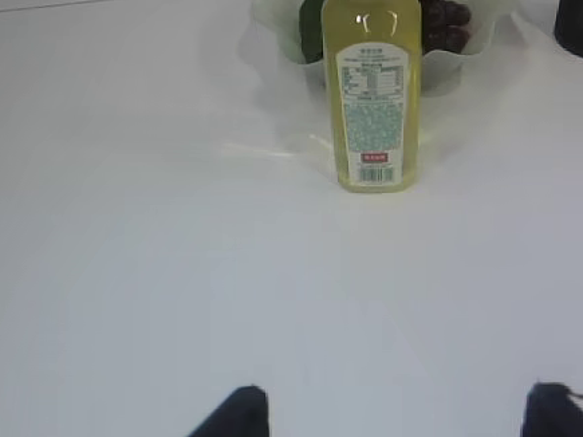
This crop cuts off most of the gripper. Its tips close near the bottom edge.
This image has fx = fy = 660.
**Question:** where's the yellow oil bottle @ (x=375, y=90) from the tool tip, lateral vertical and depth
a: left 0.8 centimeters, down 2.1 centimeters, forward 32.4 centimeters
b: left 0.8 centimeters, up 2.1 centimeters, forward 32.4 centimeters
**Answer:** b

